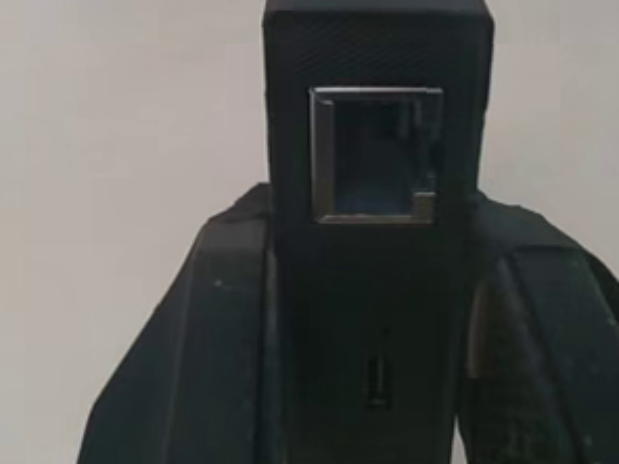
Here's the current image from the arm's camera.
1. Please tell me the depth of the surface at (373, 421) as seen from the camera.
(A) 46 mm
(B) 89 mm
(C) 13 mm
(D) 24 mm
B
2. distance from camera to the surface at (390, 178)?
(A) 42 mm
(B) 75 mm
B
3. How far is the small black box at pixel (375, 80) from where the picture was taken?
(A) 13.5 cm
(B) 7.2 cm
B
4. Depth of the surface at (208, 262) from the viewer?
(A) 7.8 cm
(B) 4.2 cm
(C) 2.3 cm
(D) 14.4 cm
A
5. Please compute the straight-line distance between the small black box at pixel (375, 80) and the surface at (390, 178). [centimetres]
0.9 cm
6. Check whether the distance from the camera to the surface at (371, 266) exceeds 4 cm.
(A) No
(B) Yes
B
